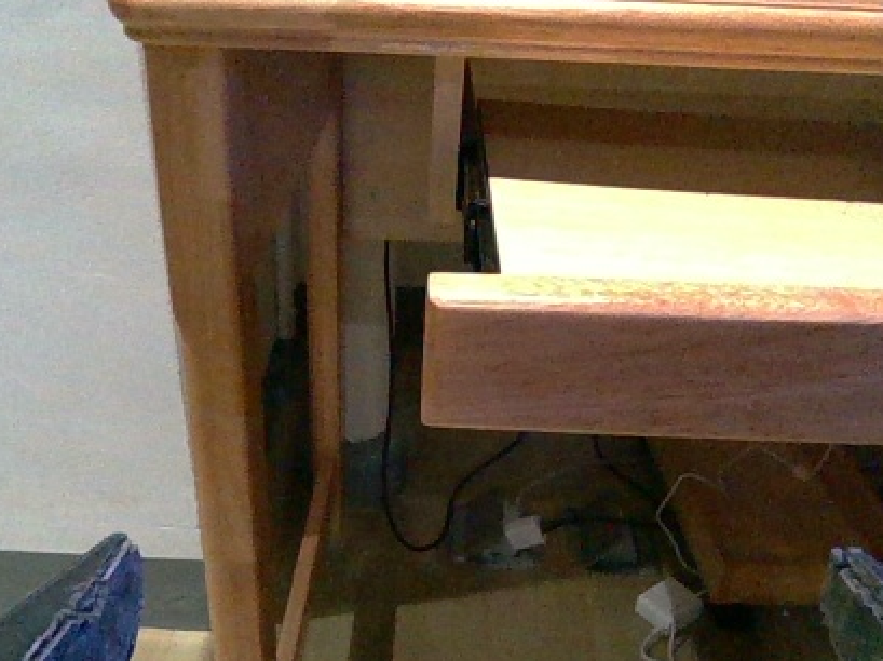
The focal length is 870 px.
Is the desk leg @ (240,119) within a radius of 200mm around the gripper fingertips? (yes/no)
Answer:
no
